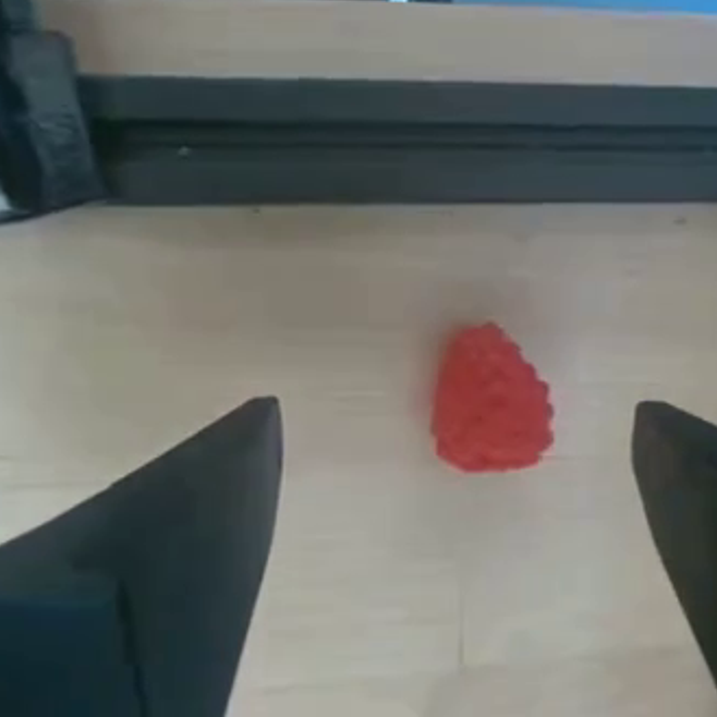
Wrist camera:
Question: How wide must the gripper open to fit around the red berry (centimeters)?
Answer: around 2.3 cm

